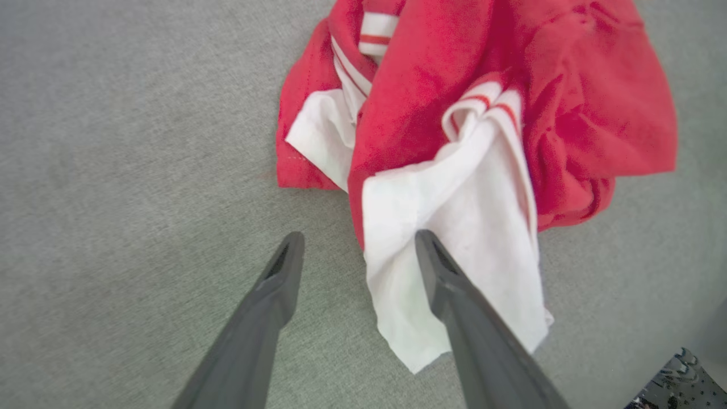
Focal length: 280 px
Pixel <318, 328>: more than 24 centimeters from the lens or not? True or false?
False
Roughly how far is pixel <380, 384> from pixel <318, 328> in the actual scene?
roughly 5.0 centimeters
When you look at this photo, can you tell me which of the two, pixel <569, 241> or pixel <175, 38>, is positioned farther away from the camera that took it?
Pixel <569, 241> is deeper.
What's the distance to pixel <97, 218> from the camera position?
About 14.6 centimeters from the camera.
